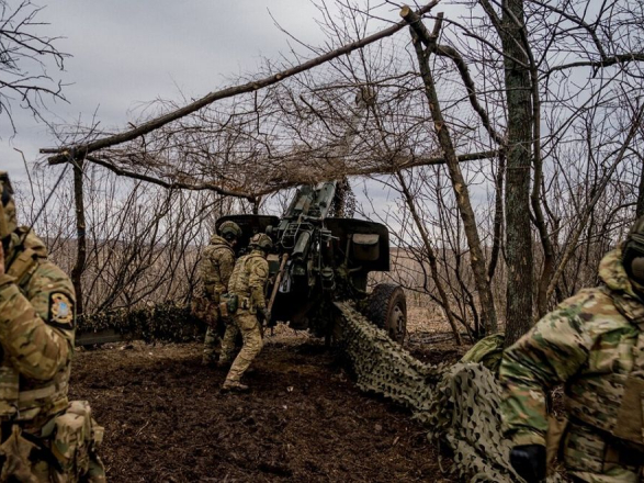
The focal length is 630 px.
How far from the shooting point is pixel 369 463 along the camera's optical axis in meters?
4.84

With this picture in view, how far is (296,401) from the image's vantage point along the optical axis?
21.4 ft

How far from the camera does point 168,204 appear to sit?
959cm

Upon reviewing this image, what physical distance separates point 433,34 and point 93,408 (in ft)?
15.0

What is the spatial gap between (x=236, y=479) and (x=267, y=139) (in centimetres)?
434

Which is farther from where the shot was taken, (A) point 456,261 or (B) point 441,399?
(A) point 456,261

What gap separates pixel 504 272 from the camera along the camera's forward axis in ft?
38.0

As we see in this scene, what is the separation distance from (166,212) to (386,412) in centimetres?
501

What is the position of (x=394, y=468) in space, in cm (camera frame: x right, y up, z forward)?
(54, -170, 477)

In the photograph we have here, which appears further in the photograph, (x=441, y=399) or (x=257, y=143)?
(x=257, y=143)

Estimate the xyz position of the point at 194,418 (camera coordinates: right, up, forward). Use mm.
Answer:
(-1165, -1620, 5696)

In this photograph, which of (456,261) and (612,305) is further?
(456,261)

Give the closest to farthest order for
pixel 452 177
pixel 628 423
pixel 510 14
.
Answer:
pixel 628 423 → pixel 510 14 → pixel 452 177

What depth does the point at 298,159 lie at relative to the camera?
7888 mm

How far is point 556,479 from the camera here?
3.50m

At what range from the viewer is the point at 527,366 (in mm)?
2418

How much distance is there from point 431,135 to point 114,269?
612cm

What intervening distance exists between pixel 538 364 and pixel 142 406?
4427 millimetres

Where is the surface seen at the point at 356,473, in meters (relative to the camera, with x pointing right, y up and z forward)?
(0.24, -1.69, 4.61)

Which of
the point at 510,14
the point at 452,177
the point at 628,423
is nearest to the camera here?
the point at 628,423

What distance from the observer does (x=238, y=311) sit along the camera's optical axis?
7.08 meters

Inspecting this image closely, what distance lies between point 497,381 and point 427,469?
942 millimetres

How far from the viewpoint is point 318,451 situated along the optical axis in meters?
5.04
